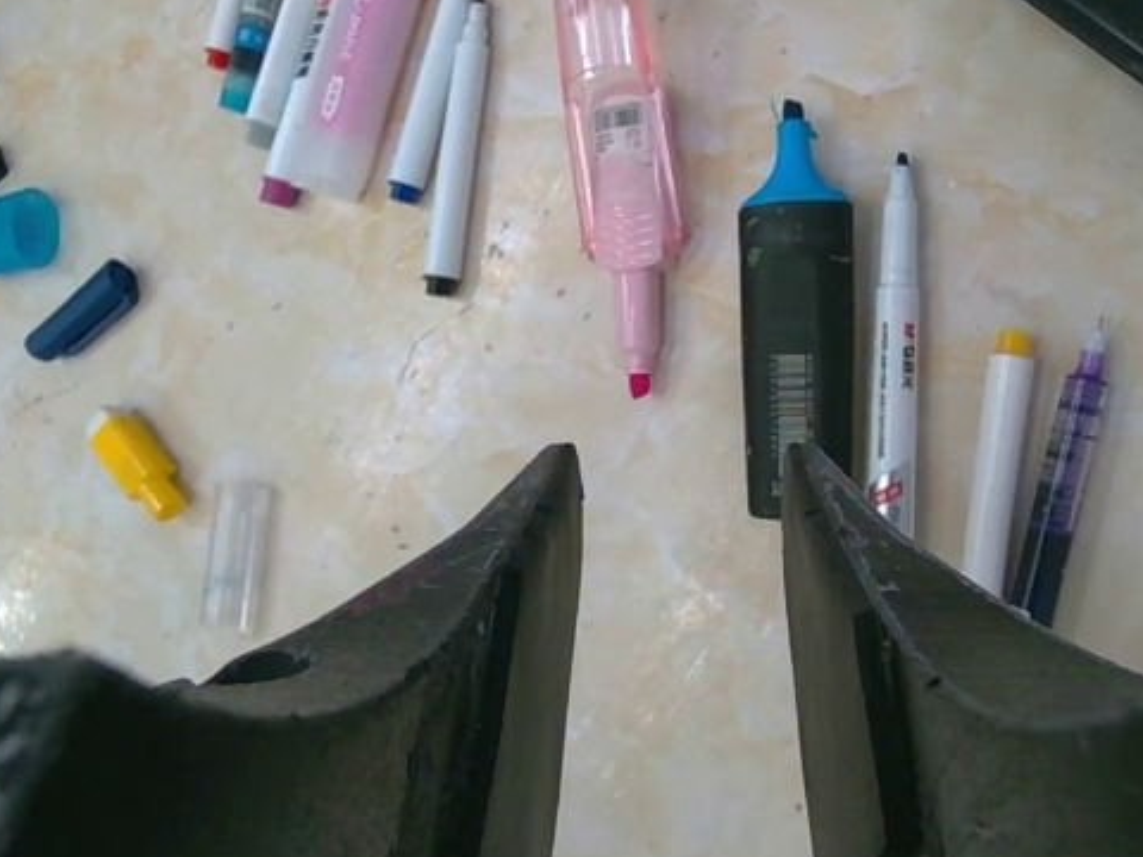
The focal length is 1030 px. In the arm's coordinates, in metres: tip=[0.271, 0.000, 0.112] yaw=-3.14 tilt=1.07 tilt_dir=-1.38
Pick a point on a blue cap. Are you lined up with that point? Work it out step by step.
Blue cap: at (796, 184)
Spot straight below the gripper: (826, 484)
Offset right in the image ≈ -0.003 m
Offset up in the image ≈ 0.069 m
Image right, in the arm's axes = (cos(yaw), sin(yaw)) = (cos(-3.14), sin(-3.14)) = (-1.000, -0.002)
Image up, in the arm's axes = (-sin(yaw), cos(yaw)) = (0.002, -1.000)
Move = offset right * image right + offset up * image up = -0.003 * (-1.000, -0.002) + 0.069 * (0.002, -1.000) = (0.003, -0.069) m
Goal = tip + move = (0.271, 0.000) + (0.003, -0.069) = (0.274, -0.069) m
Distance to move = sqrt(0.003^2 + (-0.069)^2) = 0.069 m
Lined up (within 0.02 m)? 0.069 >= 0.02, so no
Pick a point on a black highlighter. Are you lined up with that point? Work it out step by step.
Black highlighter: at (796, 274)
Spot straight below the gripper: (826, 484)
Offset right in the image ≈ -0.003 m
Offset up in the image ≈ 0.048 m
Image right, in the arm's axes = (cos(yaw), sin(yaw)) = (cos(-3.14), sin(-3.14)) = (-1.000, -0.002)
Image up, in the arm's axes = (-sin(yaw), cos(yaw)) = (0.002, -1.000)
Move = offset right * image right + offset up * image up = -0.003 * (-1.000, -0.002) + 0.048 * (0.002, -1.000) = (0.003, -0.048) m
Goal = tip + move = (0.271, 0.000) + (0.003, -0.048) = (0.274, -0.048) m
Distance to move = sqrt(0.003^2 + (-0.048)^2) = 0.048 m
Lined up (within 0.02 m)? 0.048 >= 0.02, so no
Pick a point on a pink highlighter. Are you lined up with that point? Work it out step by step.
Pink highlighter: at (615, 101)
Spot straight below the gripper: (826, 484)
Offset right in the image ≈ -0.047 m
Offset up in the image ≈ 0.093 m
Image right, in the arm's axes = (cos(yaw), sin(yaw)) = (cos(-3.14), sin(-3.14)) = (-1.000, -0.002)
Image up, in the arm's axes = (-sin(yaw), cos(yaw)) = (0.002, -1.000)
Move = offset right * image right + offset up * image up = -0.047 * (-1.000, -0.002) + 0.093 * (0.002, -1.000) = (0.047, -0.093) m
Goal = tip + move = (0.271, 0.000) + (0.047, -0.093) = (0.318, -0.093) m
Distance to move = sqrt(0.047^2 + (-0.093)^2) = 0.104 m
Lined up (within 0.02 m)? 0.104 >= 0.02, so no
